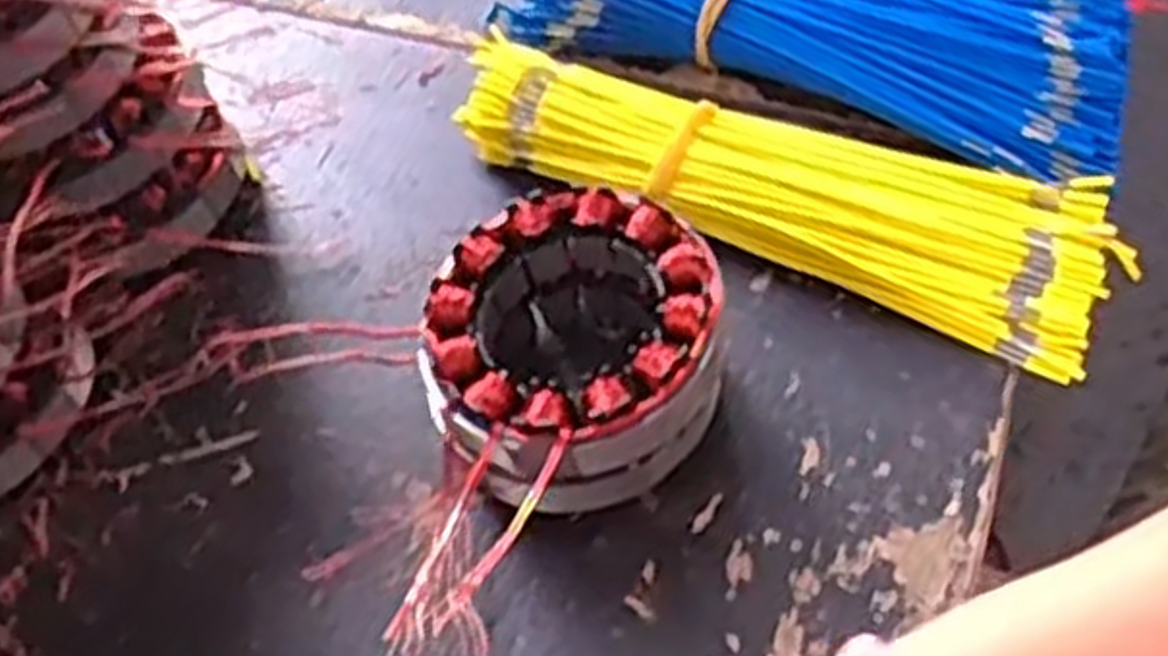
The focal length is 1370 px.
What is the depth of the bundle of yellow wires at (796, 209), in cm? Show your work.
Edge pixels: (476, 45), (1107, 291)
Physical size ≈ 24.7 cm
Size in pixels = sqrt((1107 - 476)^2 + (291 - 45)^2) = 677 px
Distance from the camera = focal length * physical size / size in pixels = 1370 * 24.7 / 677 = 50.0 cm
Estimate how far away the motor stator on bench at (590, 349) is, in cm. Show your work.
Edge pixels: (570, 188), (570, 515)
Physical size ≈ 10.0 cm
Size in pixels = 515 - 188 = 327 px
Distance from the camera = focal length * physical size / size in pixels = 1370 * 10.0 / 327 = 41.9 cm
